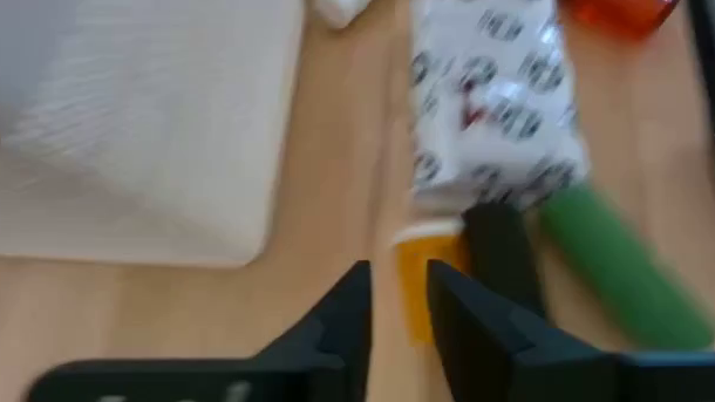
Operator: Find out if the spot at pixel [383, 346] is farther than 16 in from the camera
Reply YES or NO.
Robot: NO
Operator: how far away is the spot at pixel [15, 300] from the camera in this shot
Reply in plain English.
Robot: Looks like 11.8 in.
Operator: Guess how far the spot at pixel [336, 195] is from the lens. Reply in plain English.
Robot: It's about 11.5 in away.
